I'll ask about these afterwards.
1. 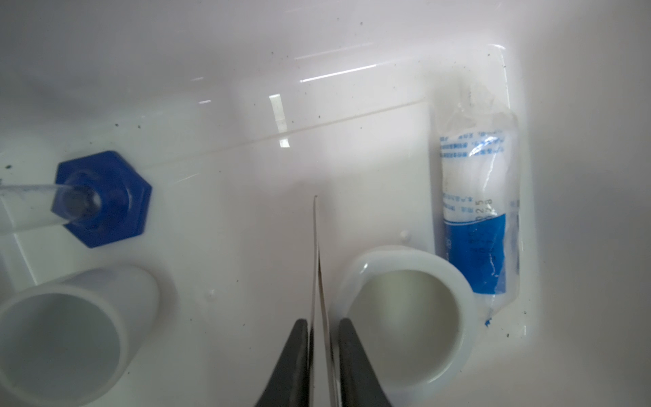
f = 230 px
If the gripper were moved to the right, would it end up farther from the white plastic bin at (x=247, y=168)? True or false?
true

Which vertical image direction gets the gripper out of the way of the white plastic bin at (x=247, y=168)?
down

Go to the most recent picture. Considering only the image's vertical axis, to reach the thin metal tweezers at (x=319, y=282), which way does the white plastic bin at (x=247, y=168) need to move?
down

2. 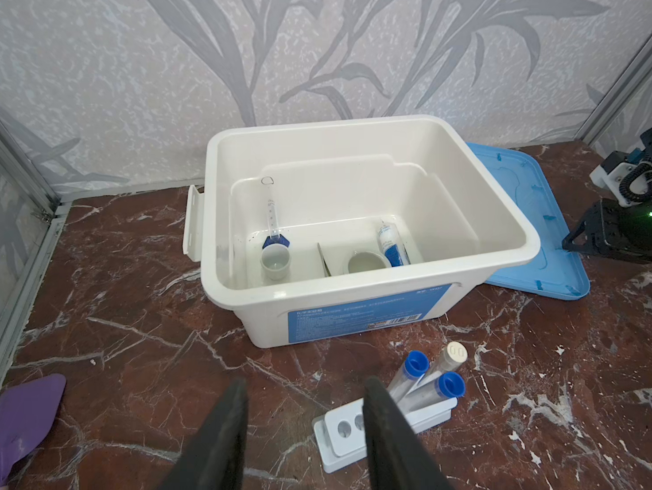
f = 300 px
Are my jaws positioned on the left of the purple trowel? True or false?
false

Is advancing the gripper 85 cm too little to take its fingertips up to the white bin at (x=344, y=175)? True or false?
false

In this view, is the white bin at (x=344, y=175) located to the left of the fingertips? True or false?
false

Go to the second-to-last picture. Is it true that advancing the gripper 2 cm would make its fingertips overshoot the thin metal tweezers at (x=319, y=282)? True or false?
false

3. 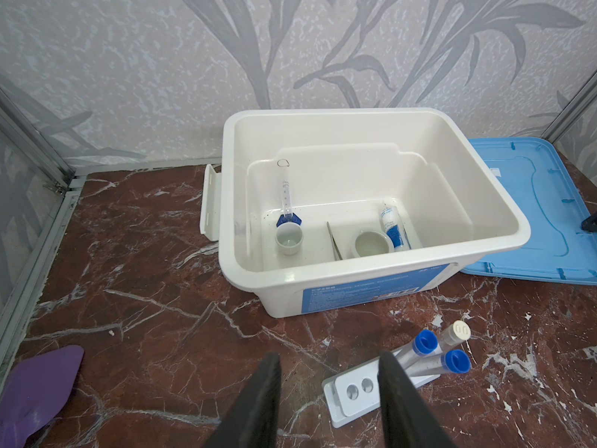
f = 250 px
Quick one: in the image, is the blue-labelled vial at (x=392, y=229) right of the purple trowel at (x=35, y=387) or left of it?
right

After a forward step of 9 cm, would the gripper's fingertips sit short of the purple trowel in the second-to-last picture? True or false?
true

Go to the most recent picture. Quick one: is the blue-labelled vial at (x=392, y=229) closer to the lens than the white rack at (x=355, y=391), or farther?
farther

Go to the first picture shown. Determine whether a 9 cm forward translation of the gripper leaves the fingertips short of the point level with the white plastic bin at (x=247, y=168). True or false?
false

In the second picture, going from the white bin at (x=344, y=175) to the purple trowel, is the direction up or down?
down

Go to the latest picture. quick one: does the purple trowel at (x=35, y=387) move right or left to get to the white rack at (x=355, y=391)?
right

